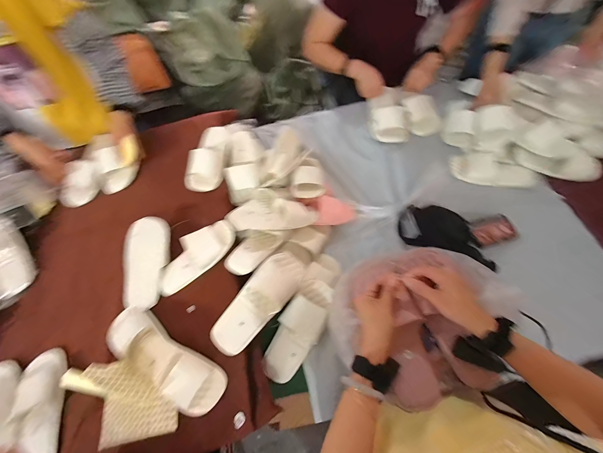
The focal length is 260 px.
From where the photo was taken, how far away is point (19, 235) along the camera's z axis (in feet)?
2.506

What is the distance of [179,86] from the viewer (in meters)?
1.478

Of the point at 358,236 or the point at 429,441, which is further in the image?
the point at 358,236

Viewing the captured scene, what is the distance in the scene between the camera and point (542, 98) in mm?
850

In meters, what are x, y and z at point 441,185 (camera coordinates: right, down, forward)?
(0.481, -0.142, 0.892)

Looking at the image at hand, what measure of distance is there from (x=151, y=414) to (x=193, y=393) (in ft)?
0.375

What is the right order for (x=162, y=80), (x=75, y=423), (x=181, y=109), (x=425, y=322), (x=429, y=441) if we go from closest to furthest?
1. (x=429, y=441)
2. (x=425, y=322)
3. (x=75, y=423)
4. (x=162, y=80)
5. (x=181, y=109)

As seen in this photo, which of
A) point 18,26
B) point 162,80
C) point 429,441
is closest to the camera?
point 429,441

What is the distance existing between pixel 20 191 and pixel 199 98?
1060 mm

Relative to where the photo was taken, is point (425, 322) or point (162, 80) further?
point (162, 80)

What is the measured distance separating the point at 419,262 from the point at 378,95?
0.748 metres

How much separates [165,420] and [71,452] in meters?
0.203

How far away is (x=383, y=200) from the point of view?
847 mm

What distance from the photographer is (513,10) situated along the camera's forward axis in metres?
0.997

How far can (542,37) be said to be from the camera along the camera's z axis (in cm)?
91.1

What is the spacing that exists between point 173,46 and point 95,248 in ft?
3.971

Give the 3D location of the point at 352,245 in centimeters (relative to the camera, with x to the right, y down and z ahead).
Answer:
(15.4, 5.8, 77.9)

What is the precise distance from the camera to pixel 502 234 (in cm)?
71.3

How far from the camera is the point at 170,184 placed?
3.224 ft

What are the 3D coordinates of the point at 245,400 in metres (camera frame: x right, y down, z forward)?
(-0.126, 0.388, 0.577)

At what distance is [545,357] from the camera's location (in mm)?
360

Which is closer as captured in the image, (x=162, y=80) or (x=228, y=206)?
(x=228, y=206)

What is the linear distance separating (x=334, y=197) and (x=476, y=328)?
0.511m
